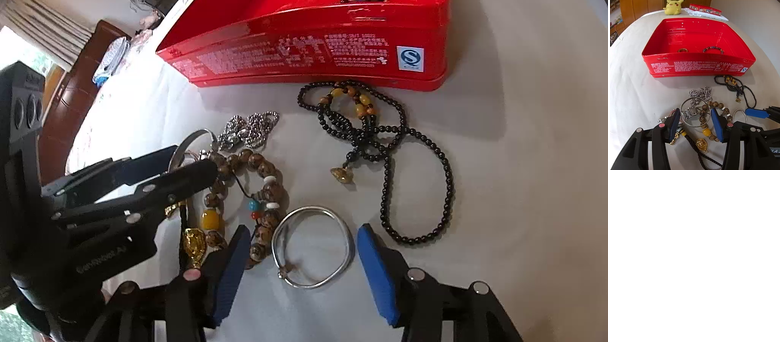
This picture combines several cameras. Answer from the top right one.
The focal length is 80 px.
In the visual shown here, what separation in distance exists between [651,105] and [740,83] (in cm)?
21.4

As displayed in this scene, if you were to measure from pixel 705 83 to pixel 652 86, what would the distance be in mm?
116

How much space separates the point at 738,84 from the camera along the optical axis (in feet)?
0.603

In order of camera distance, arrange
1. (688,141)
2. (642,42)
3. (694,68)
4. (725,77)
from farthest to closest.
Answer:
(642,42), (725,77), (694,68), (688,141)

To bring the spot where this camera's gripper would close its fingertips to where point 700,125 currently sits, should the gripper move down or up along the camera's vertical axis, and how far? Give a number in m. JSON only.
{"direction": "down", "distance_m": 0.029}

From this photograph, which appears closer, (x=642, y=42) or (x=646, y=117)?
(x=646, y=117)

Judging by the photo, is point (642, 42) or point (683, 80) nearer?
point (683, 80)

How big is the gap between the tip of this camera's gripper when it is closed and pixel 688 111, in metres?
0.014

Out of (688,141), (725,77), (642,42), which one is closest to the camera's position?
(688,141)

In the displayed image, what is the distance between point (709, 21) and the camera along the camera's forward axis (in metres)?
0.239

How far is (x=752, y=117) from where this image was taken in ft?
0.482

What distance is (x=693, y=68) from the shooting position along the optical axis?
0.511 ft

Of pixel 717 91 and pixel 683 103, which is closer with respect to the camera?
pixel 683 103

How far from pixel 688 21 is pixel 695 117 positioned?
0.318 m

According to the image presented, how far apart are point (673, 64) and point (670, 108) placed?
80mm

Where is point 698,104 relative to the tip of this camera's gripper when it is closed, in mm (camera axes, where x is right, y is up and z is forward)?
(5, 5, 22)

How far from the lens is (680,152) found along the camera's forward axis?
4.02 inches

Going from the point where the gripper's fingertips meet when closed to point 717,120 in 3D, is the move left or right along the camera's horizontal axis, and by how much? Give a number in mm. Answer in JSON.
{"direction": "right", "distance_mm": 25}

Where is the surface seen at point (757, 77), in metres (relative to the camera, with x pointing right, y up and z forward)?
(0.213, 0.029, 0.212)

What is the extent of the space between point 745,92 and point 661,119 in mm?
201

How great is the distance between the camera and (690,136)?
11.9 cm

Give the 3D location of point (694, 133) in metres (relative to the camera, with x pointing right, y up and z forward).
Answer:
(-0.002, -0.086, 0.123)

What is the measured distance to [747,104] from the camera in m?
0.159

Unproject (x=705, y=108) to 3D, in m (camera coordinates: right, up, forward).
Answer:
(0.020, -0.042, 0.141)

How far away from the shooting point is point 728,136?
6.0 cm

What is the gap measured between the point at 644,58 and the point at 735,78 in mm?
205

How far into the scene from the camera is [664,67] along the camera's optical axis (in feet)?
0.465
